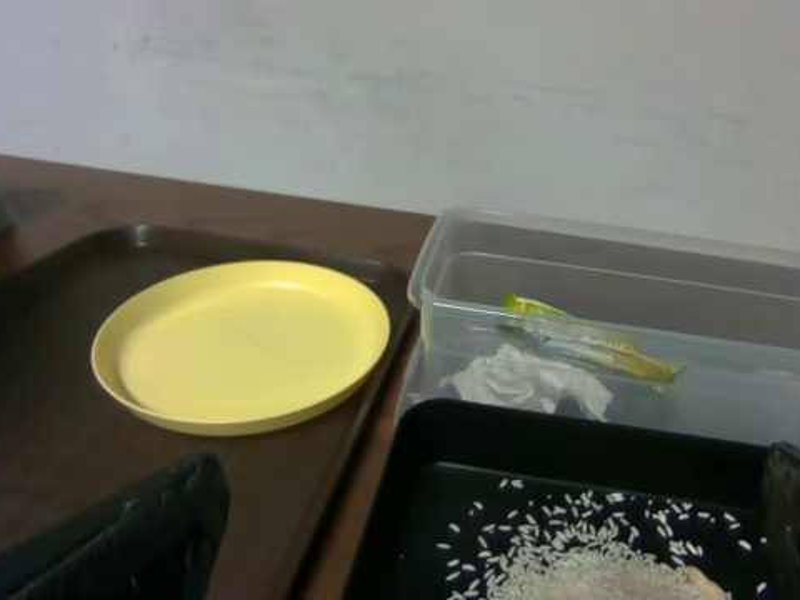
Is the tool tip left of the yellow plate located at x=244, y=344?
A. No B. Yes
A.

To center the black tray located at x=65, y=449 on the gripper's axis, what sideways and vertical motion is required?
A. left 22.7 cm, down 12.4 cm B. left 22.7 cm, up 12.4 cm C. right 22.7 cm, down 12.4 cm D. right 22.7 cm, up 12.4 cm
A.

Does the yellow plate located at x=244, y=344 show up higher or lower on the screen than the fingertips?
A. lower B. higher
B.

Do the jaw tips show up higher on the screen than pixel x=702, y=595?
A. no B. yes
B.

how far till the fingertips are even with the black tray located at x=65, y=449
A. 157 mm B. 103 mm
A.

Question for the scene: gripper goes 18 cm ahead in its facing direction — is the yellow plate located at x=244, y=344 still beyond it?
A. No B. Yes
B.

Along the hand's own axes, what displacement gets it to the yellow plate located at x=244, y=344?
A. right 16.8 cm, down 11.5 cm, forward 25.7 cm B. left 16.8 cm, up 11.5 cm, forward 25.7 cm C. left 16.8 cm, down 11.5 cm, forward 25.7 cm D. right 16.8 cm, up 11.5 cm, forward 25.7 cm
C.

